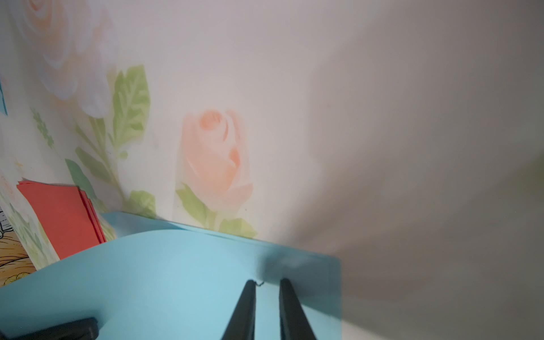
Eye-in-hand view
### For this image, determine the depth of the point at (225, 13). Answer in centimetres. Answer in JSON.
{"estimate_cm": 7.0}

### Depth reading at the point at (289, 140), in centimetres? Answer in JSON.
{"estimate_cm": 7.4}

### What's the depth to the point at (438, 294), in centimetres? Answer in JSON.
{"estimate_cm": 6.6}

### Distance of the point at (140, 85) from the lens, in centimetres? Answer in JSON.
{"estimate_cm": 10.2}

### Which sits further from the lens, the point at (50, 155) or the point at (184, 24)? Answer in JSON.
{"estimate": "point at (50, 155)"}

